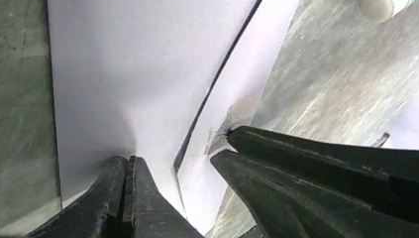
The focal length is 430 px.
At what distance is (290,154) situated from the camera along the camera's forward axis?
0.626ft

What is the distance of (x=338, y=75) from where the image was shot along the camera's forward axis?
297 mm

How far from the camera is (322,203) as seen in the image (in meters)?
0.169

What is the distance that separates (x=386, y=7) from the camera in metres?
0.222

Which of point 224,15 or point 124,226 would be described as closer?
point 124,226

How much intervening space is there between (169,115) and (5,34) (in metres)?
0.079

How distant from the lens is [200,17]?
132 millimetres

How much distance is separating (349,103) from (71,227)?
0.333 meters

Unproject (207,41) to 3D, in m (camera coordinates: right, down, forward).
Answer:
(-0.001, -0.026, 0.143)

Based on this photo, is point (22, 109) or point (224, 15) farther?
point (224, 15)

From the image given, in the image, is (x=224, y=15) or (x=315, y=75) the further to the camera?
(x=315, y=75)

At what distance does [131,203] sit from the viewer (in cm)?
9.9

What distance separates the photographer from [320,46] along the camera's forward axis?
23.3cm

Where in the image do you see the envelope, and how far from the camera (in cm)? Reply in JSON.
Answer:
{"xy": [143, 22], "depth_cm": 11.3}

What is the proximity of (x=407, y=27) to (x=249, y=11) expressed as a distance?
0.835 feet

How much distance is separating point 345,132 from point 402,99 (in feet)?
0.708

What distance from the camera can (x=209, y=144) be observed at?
0.658ft

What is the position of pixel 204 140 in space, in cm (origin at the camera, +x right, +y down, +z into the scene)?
(-0.3, 1.0, 19.3)
